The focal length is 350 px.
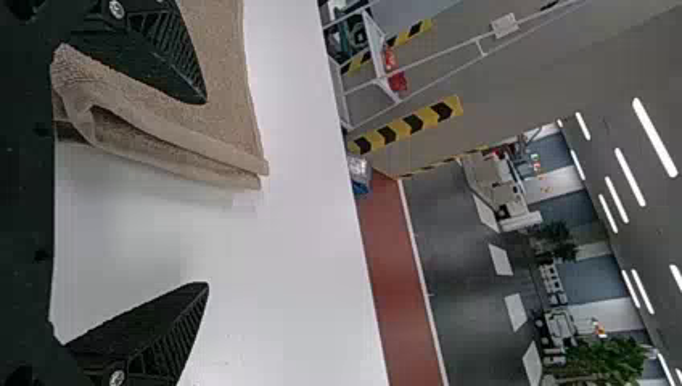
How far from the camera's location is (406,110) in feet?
7.277

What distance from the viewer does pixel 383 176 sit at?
3.004 meters

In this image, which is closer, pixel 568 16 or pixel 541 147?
pixel 568 16

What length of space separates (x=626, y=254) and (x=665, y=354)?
2.750m

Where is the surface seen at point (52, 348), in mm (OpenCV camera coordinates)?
(-92, 49, 109)

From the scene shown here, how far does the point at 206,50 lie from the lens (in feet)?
1.042

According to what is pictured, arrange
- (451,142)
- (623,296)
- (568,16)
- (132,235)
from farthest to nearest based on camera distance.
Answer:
(623,296)
(451,142)
(568,16)
(132,235)

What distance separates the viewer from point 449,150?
2.625 m

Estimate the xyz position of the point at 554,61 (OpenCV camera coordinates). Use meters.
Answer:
(1.088, -0.679, 1.812)

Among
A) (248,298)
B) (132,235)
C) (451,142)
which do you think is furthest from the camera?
(451,142)

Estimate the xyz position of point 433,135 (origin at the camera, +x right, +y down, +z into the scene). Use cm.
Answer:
(59.4, -37.9, 237.7)

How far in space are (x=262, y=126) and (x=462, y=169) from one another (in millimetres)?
6432

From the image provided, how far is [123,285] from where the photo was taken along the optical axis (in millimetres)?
205

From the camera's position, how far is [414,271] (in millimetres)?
2903

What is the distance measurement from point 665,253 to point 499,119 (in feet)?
22.415

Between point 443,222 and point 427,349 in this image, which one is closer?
point 427,349

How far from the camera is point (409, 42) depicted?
7.690ft

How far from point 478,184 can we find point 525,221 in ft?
8.122

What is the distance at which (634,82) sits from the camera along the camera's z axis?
2.129 meters

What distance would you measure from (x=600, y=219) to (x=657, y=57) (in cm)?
1204.8

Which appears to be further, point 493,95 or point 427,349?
point 427,349

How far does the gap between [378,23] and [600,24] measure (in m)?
1.307

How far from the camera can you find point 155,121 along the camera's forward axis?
231mm
